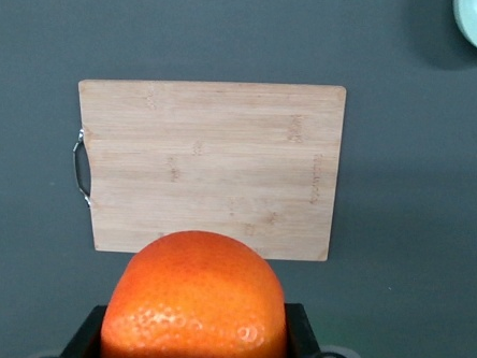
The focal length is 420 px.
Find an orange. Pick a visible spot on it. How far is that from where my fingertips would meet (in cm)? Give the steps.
Where the fingertips would meet: at (199, 340), depth: about 16.4 cm
Orange: at (194, 333), depth: about 12.8 cm
Ahead = object depth - fingertip depth = 12.8 - 16.4 = -3.6 cm
Right of the fingertips: about 0.1 cm
Down from the fingertips: about -1.6 cm
Distance = sqrt(ahead^2 + right^2 + down^2) = sqrt((-3.6)^2 + 0.1^2 + (-1.6)^2) = 3.9 cm
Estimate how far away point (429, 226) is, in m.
0.56
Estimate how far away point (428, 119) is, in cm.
51.8
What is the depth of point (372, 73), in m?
0.50
